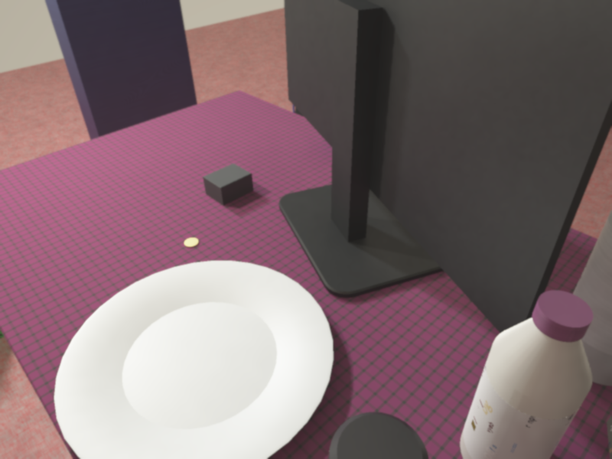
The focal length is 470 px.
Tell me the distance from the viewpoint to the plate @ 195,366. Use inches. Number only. 18
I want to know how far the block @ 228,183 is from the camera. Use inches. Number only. 26
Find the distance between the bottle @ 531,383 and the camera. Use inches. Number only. 11
